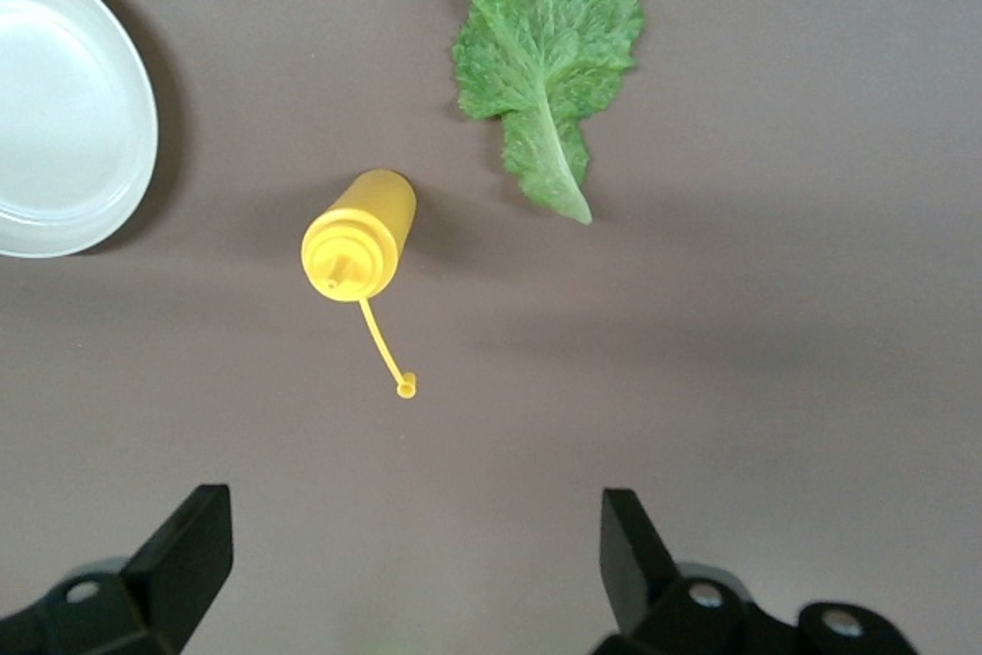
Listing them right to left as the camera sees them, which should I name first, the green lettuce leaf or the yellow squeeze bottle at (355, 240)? the green lettuce leaf
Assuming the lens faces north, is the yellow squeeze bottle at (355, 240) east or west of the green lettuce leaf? west
